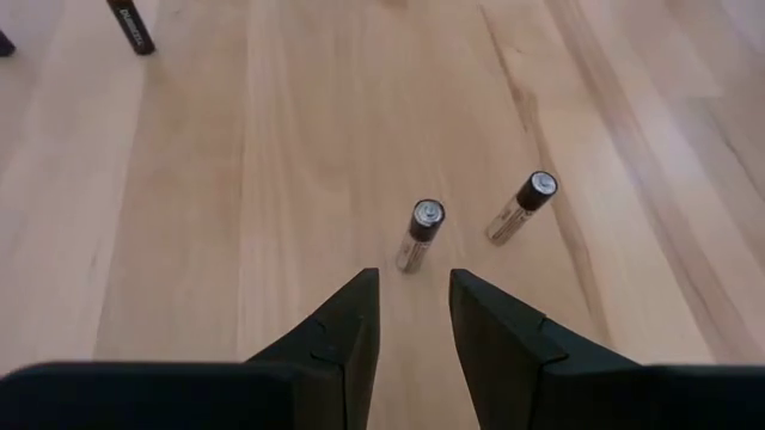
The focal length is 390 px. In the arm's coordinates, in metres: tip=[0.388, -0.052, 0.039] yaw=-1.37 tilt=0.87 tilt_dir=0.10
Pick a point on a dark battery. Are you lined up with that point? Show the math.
Dark battery: pixel (139, 30)
Spot straight below the gripper: (399, 325)
Gap right in the picture: about -0.126 m
Gap up in the picture: about 0.130 m
Picture right, in the arm's axes = (cos(yaw), sin(yaw)) = (cos(-1.37), sin(-1.37)) = (0.199, -0.980)
Picture up, in the arm's axes = (-sin(yaw), cos(yaw)) = (0.980, 0.199)
Move = gap right * picture right + gap up * picture up = -0.126 * (0.199, -0.980) + 0.130 * (0.980, 0.199) = (0.102, 0.149) m
Target = tip + move = (0.388, -0.052) + (0.102, 0.149) = (0.490, 0.097) m
Length of the move = sqrt(0.102^2 + 0.149^2) = 0.181 m
Lined up (within 0.02 m)? 0.181 >= 0.02, so no
